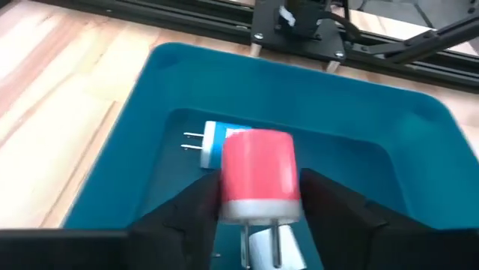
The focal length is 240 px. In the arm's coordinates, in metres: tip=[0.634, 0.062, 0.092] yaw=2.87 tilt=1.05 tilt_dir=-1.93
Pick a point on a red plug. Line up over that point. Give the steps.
Red plug: pixel (257, 176)
Going straight down, the gripper lands at: (263, 179)
Offset right in the picture ≈ -0.007 m
Offset up in the picture ≈ -0.008 m
Picture right, in the arm's axes = (cos(yaw), sin(yaw)) = (cos(2.87), sin(2.87)) = (-0.963, 0.268)
Picture up, in the arm's axes = (-sin(yaw), cos(yaw)) = (-0.268, -0.963)
Move = offset right * picture right + offset up * picture up = -0.007 * (-0.963, 0.268) + (-0.008) * (-0.268, -0.963) = (0.009, 0.006) m
Goal = tip + move = (0.634, 0.062) + (0.009, 0.006) = (0.643, 0.068) m
Distance to move = sqrt(0.009^2 + 0.006^2) = 0.011 m
Lined up already (within 0.02 m)? 0.011 < 0.02, so yes
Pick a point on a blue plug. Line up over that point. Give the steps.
Blue plug: pixel (213, 142)
Going straight down, the gripper lands at: (263, 179)
Offset right in the picture ≈ -0.025 m
Offset up in the picture ≈ 0.066 m
Picture right, in the arm's axes = (cos(yaw), sin(yaw)) = (cos(2.87), sin(2.87)) = (-0.963, 0.268)
Picture up, in the arm's axes = (-sin(yaw), cos(yaw)) = (-0.268, -0.963)
Move = offset right * picture right + offset up * picture up = -0.025 * (-0.963, 0.268) + 0.066 * (-0.268, -0.963) = (0.006, -0.070) m
Goal = tip + move = (0.634, 0.062) + (0.006, -0.070) = (0.640, -0.008) m
Distance to move = sqrt(0.006^2 + (-0.070)^2) = 0.070 m
Lined up already (within 0.02 m)? 0.070 >= 0.02, so no
